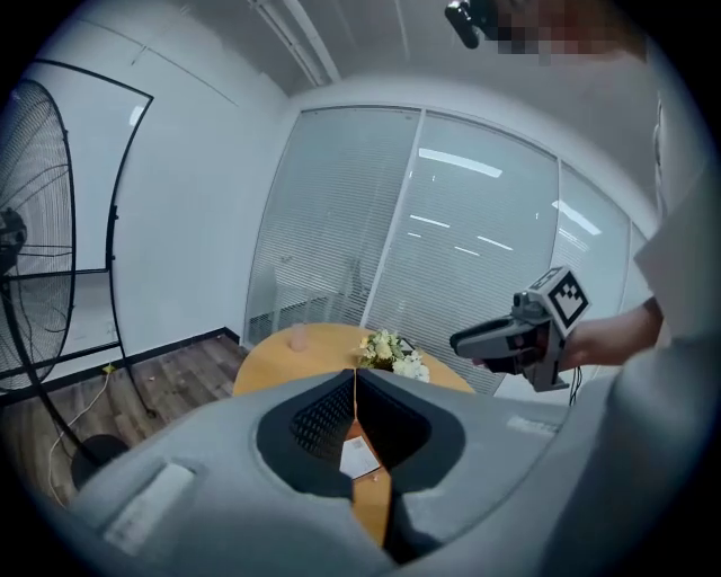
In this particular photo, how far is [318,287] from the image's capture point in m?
1.277

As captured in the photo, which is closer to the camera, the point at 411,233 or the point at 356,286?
the point at 411,233

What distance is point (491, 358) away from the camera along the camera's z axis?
20.3 centimetres

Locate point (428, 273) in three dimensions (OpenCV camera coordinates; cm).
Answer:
(45.3, -8.5, 104.6)

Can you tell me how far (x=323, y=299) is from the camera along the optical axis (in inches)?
50.03

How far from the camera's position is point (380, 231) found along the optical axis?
1.114 meters

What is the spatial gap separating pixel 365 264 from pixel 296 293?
615mm

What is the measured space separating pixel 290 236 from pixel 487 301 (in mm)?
1535

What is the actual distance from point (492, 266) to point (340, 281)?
104.0 centimetres

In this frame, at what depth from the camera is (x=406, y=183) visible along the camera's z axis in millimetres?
1020

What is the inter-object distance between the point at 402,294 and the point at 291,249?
0.939m

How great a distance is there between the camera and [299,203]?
1.273 meters

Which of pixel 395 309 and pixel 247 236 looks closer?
pixel 395 309

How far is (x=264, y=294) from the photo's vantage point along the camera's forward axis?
56.91 inches

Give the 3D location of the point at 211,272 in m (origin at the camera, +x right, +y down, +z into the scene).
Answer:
(-1.373, -0.135, 1.303)

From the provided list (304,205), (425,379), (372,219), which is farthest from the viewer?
(304,205)

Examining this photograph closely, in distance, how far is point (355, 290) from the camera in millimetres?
1195

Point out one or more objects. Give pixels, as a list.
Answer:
- package (357, 456)
